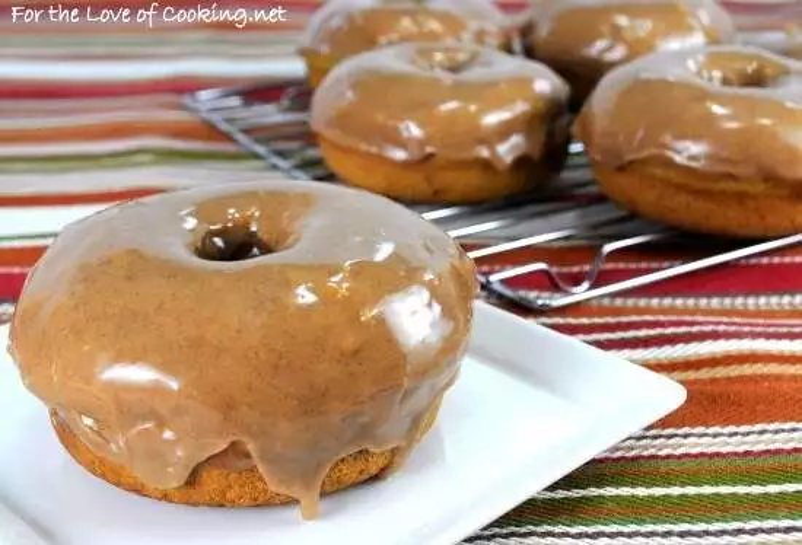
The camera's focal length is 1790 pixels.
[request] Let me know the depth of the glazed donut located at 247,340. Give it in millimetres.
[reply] 322 millimetres.
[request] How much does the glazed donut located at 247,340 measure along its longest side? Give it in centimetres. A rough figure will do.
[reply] 8 centimetres.
